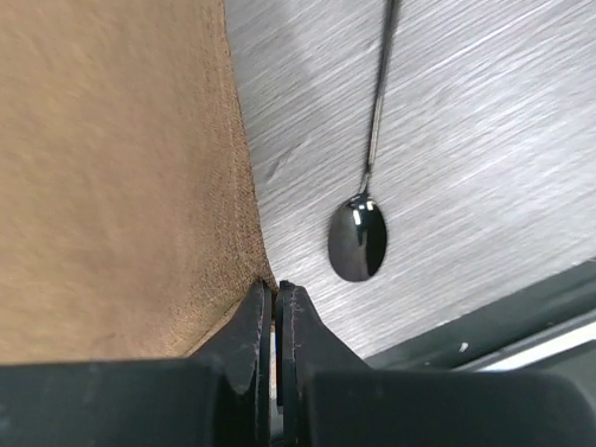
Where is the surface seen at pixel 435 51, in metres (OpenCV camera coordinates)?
(0.082, -0.103, 0.282)

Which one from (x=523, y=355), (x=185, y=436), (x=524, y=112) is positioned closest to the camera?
(x=185, y=436)

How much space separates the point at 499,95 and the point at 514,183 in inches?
2.16

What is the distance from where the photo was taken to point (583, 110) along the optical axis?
281mm

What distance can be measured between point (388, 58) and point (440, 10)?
0.039 metres

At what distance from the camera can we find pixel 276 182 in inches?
12.15

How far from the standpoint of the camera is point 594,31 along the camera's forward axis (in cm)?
27.2

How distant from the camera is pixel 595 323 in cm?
30.6

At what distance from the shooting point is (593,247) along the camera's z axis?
0.977 ft

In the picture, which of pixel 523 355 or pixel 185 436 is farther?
pixel 523 355

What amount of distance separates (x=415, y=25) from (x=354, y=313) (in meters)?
0.188

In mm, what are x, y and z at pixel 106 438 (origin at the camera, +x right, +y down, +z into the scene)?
(-13, 14, 30)

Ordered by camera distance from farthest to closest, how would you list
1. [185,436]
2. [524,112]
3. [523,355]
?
[523,355]
[524,112]
[185,436]

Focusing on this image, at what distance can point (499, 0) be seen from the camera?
27.3 centimetres

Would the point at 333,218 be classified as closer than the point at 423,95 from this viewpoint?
No

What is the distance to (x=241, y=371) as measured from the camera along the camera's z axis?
7.8 cm

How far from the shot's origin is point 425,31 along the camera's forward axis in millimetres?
281

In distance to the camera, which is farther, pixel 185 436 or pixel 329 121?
pixel 329 121

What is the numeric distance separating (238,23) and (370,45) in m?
0.082

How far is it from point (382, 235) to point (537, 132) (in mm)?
113

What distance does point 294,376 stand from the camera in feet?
0.255

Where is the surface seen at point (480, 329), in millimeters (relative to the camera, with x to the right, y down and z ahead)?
(126, 73, 318)

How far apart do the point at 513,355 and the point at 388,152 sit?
16.4 cm
